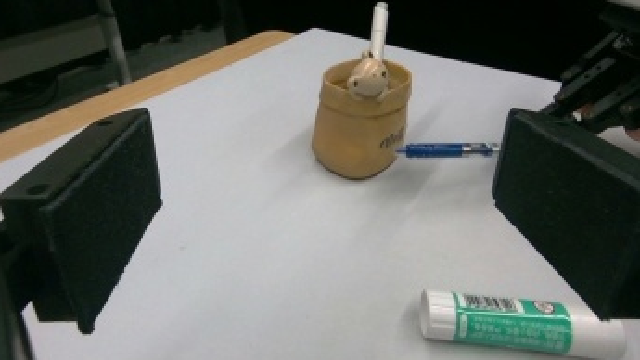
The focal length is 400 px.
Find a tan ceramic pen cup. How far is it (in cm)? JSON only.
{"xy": [360, 125], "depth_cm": 31.3}
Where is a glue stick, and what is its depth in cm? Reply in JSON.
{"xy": [546, 327], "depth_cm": 20.1}
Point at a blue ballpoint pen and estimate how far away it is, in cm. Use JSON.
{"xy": [414, 151], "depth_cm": 31.1}
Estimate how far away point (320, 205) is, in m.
0.315
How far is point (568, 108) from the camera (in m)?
0.315
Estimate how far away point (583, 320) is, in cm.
20.2
